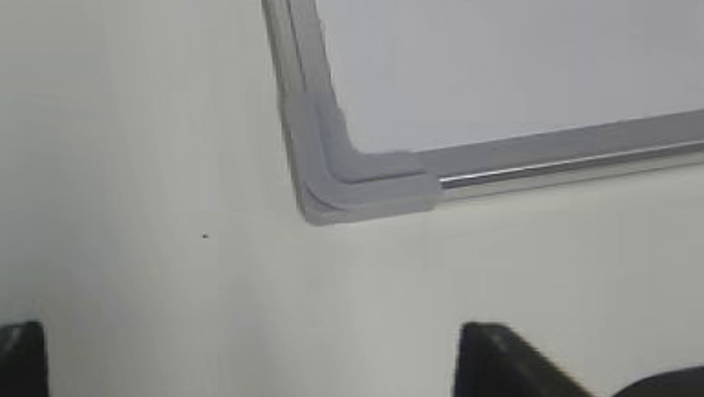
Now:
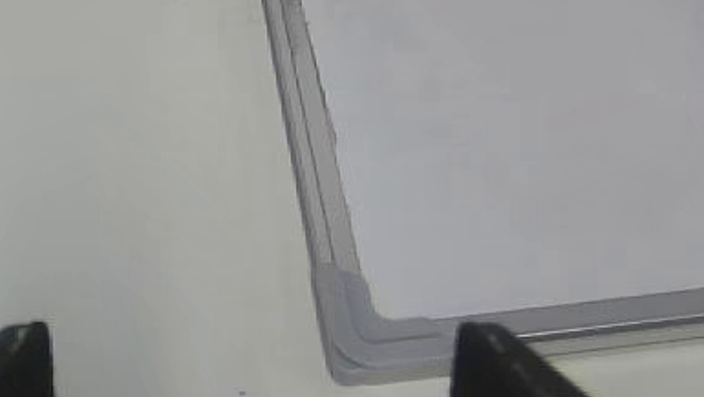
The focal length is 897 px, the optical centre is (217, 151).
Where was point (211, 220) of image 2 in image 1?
[164, 40]
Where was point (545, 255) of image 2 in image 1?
[539, 74]
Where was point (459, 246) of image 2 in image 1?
[444, 66]
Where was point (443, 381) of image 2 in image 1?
[422, 218]
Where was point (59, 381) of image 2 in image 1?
[4, 230]
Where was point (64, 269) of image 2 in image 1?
[0, 102]
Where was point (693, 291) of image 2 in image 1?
[696, 113]
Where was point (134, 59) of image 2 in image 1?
out of view
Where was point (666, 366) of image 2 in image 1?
[659, 195]
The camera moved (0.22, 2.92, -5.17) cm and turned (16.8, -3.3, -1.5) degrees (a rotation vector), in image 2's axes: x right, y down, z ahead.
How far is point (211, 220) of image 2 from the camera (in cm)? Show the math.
Same point in image 1: (164, 40)
Lens distortion: small
Corrected for the turn = (164, 40) rotated by (-16.8, 3.3, 1.5) degrees = (215, 304)
Disparity in y = 304 - 220 = 84 px
Pixels from centre = 304 - 151 = 153 px
Depth = (focal length * move down - pixels from centre * move ahead) / disparity = (897 * 2.92 - 153 * (-5.17)) / 84 = (2619.24 - (-791.01)) / 84 = 3410.25 / 84 = 40.6 cm
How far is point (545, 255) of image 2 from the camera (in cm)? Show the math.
Same point in image 1: (539, 74)
Lens distortion: small
Corrected for the turn = (539, 74) rotated by (-16.8, 3.3, 1.5) degrees = (604, 351)
Disparity in y = 351 - 255 = 96 px
Pixels from centre = 351 - 151 = 200 px
Depth = (focal length * move down - pixels from centre * move ahead) / disparity = (897 * 2.92 - 200 * (-5.17)) / 96 = (2619.24 - (-1034)) / 96 = 3653.24 / 96 = 38.1 cm
